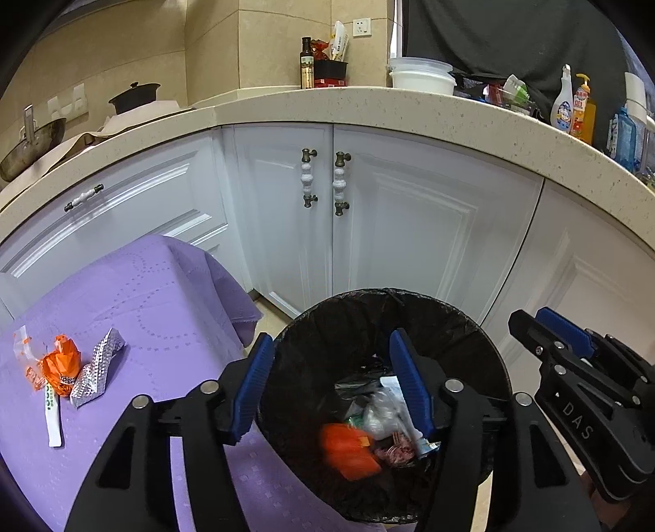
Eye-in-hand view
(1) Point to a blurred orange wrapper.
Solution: column 348, row 450
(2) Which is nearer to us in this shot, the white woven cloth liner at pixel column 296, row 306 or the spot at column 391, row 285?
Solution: not found
